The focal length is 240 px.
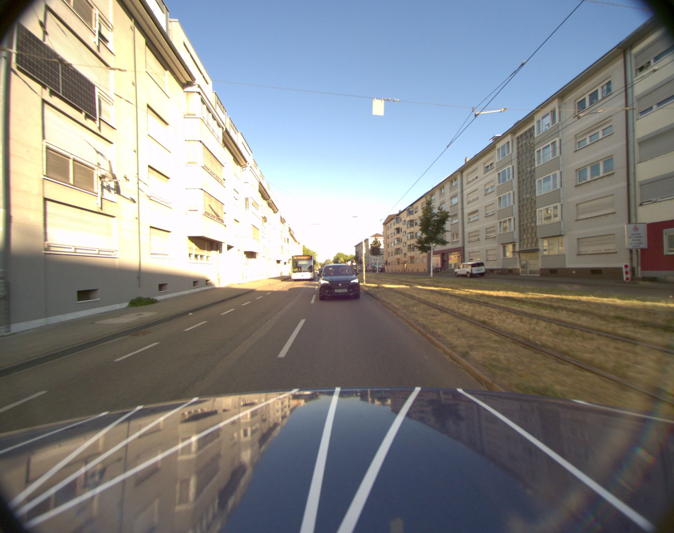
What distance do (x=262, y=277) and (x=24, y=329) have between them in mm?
25427

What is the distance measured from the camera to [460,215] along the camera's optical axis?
1400 inches

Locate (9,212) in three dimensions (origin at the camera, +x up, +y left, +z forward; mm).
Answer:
(1360, 7893, 5684)

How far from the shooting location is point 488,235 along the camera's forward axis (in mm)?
29743

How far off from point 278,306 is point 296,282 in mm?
16091

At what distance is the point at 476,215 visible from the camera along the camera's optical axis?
31933 mm

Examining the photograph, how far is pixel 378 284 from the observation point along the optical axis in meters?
17.9

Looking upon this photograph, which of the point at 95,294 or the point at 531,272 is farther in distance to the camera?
the point at 531,272

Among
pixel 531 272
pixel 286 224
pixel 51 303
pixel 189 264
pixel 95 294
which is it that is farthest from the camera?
pixel 286 224

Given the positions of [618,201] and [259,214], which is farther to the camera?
[259,214]

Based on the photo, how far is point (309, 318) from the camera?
25.3 ft

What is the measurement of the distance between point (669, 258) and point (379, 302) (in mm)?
18262

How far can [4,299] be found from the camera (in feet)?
18.1

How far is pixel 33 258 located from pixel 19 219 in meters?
1.00

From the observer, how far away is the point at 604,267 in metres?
17.1

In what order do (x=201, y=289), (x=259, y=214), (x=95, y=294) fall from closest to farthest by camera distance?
(x=95, y=294)
(x=201, y=289)
(x=259, y=214)

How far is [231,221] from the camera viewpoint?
66.6 ft

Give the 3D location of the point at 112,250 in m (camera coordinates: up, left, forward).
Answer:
(0.67, 8.17, 8.58)

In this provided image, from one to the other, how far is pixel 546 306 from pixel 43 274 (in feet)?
46.8

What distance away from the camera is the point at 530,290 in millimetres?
10806

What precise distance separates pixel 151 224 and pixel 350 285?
30.7ft

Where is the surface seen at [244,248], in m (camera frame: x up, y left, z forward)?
(2.04, 9.33, 23.54)

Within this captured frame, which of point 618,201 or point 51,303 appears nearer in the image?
point 51,303
